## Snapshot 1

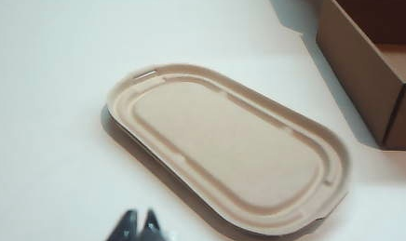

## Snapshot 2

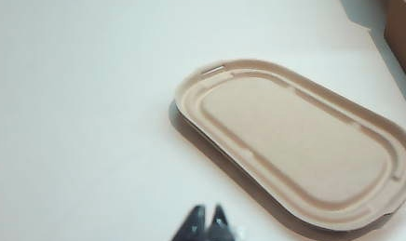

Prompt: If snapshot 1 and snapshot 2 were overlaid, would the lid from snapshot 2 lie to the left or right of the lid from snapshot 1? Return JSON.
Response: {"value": "right"}

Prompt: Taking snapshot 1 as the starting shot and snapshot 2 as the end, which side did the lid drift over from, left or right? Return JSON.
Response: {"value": "left"}

